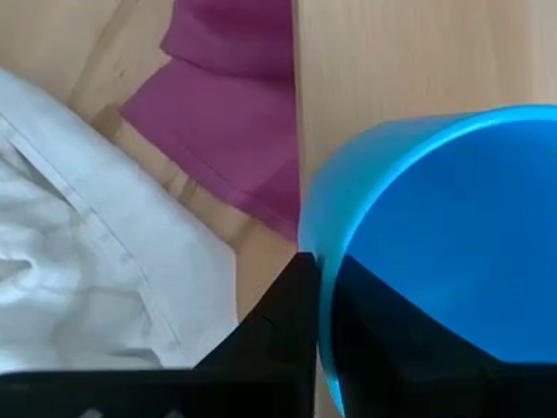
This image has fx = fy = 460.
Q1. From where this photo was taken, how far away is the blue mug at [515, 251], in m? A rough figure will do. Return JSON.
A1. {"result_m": 0.14}

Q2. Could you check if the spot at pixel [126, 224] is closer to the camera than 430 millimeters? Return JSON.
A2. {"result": true}

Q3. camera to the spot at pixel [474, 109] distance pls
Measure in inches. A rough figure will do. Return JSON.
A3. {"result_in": 8}

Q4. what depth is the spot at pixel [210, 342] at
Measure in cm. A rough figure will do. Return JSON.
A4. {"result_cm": 32}

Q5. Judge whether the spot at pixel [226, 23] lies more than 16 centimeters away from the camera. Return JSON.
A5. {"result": true}

